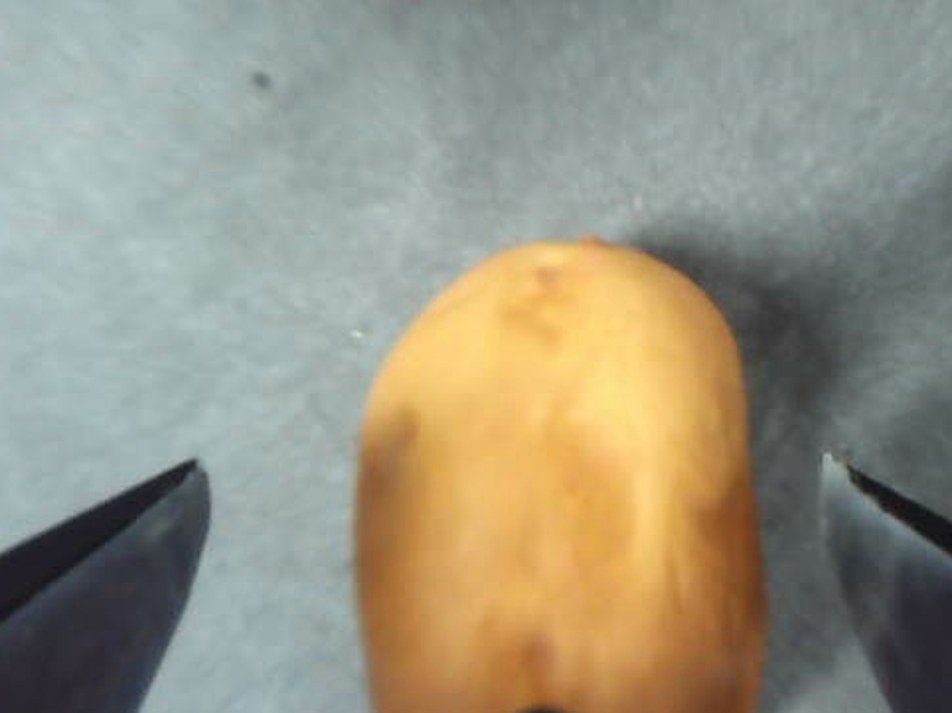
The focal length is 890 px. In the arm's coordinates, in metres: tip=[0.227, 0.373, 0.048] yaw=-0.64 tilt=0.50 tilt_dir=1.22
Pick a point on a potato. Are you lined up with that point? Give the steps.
Potato: at (561, 555)
Where the gripper would land: (530, 483)
Gap right in the picture ≈ 0.008 m
Gap up in the picture ≈ -0.007 m
Picture right, in the arm's axes = (cos(yaw), sin(yaw)) = (cos(-0.64), sin(-0.64)) = (0.802, -0.597)
Picture up, in the arm's axes = (-sin(yaw), cos(yaw)) = (0.597, 0.802)
Move = gap right × picture right + gap up × picture up = 0.008 × (0.802, -0.597) + (-0.007) × (0.597, 0.802) = (0.002, -0.010) m
New position = tip + move = (0.227, 0.373) + (0.002, -0.010) = (0.229, 0.363) m
Distance to move = √(0.002² + (-0.010)²) = 0.010 m
Lined up (within 0.02 m)? 0.010 < 0.02, so yes
